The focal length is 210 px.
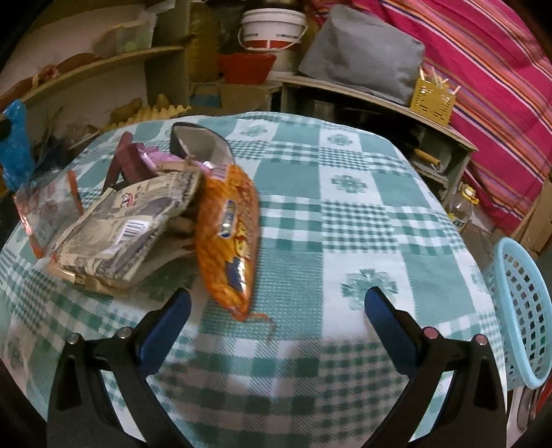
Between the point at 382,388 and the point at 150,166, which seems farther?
the point at 150,166

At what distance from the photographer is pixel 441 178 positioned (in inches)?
24.76

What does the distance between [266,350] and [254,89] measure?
2.323 feet

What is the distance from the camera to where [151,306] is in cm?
12.8

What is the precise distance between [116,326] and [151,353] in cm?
9.0

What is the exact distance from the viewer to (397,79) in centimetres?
52.6

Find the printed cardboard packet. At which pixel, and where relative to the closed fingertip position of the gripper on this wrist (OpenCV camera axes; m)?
(128, 234), offset (-0.083, -0.032, -0.033)

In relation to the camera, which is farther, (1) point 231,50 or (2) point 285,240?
(1) point 231,50

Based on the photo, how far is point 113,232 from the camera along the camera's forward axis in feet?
0.323

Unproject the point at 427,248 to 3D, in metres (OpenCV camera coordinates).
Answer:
(0.160, 0.024, 0.184)

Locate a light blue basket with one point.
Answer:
(521,310)

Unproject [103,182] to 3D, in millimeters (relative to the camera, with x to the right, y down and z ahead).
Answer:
(-259, -65, 234)

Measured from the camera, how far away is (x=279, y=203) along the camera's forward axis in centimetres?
21.8

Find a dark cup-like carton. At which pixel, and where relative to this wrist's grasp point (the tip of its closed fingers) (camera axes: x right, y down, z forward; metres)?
[200,145], offset (-0.084, -0.124, 0.079)

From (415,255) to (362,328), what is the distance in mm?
101

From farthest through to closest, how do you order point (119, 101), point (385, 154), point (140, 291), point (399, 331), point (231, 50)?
point (231, 50)
point (119, 101)
point (385, 154)
point (140, 291)
point (399, 331)

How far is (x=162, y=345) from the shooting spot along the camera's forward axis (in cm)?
7.1

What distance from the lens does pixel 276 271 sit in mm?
160

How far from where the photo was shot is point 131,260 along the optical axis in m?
0.074

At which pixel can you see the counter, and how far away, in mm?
(362, 214), 217 mm

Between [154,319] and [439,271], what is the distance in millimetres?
233

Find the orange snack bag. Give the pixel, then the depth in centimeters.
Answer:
[228,234], 14.3 centimeters
